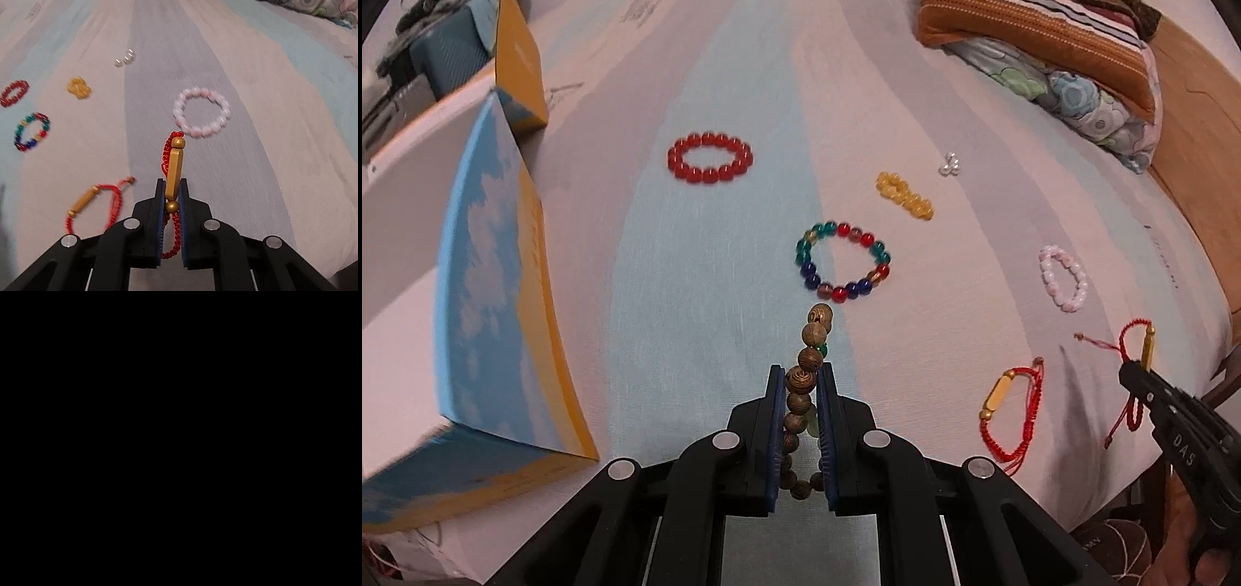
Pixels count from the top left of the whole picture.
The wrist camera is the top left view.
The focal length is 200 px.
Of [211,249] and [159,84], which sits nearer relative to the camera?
[211,249]

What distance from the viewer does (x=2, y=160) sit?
20.7 centimetres

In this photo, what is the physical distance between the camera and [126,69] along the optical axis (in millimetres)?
295

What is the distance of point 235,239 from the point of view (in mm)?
66

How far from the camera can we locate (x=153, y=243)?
70mm

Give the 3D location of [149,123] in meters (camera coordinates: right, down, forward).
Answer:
(-0.035, -0.026, 0.235)

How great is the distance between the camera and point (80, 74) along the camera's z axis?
296mm

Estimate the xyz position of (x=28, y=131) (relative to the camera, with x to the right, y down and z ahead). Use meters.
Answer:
(-0.218, -0.018, 0.231)

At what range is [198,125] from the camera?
0.756ft

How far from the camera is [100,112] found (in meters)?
0.25

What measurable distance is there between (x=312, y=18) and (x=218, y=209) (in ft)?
2.39

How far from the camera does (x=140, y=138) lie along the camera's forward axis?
0.22 m

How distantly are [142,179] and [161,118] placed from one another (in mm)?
79

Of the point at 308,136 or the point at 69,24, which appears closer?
the point at 308,136

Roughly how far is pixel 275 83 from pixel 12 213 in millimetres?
406

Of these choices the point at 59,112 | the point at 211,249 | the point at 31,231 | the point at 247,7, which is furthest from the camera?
the point at 247,7

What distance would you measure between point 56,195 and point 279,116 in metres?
0.29
